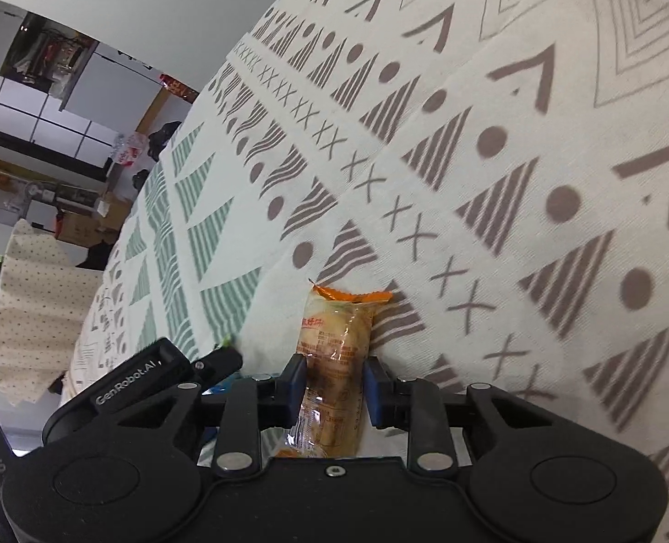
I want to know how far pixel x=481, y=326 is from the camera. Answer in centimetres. 13.2 centimetres.
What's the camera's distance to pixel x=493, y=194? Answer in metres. 0.138 metres, roughly.
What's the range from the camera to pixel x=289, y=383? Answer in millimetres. 103 millimetres from the camera.
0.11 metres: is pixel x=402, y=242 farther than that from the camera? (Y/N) Y
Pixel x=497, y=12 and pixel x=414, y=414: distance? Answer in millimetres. About 212 millimetres apart.
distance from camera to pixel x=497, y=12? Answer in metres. Pixel x=497, y=12 sits about 0.140 metres away.
